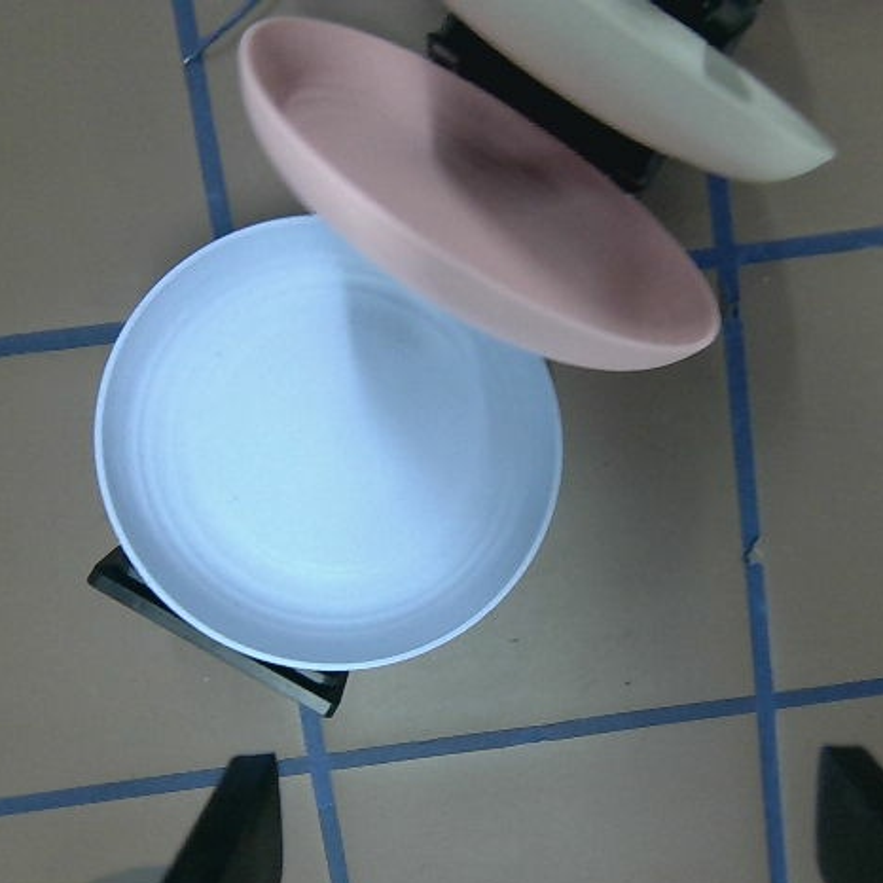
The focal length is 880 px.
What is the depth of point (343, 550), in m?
0.419
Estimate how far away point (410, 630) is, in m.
0.396
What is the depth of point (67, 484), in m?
0.437
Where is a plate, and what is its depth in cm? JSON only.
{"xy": [330, 459], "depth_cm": 42.0}
